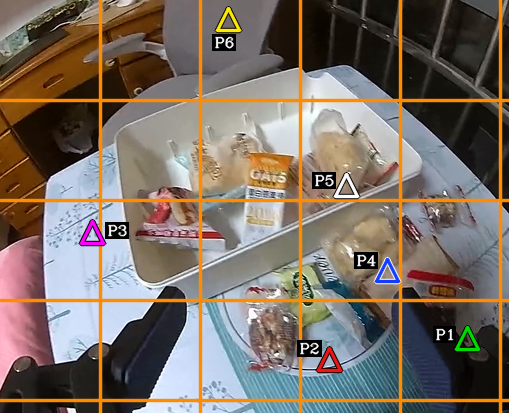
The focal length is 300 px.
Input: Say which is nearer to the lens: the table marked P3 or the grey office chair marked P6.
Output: the table
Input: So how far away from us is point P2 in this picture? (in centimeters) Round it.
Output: ~27 cm
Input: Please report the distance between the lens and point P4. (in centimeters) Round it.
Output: ~30 cm
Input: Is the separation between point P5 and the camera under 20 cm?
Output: no
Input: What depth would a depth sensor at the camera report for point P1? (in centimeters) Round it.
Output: ~25 cm
